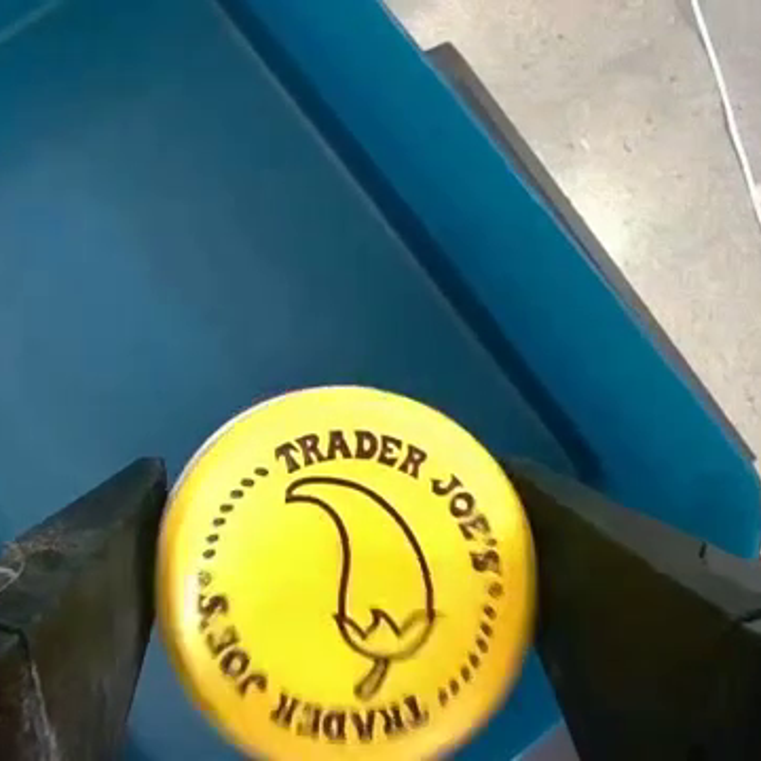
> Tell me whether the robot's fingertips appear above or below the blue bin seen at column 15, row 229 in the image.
below
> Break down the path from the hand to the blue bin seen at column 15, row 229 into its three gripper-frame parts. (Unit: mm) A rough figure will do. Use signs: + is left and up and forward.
(+96, +23, +126)
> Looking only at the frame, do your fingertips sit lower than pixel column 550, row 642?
no
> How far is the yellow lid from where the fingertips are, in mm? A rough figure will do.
27
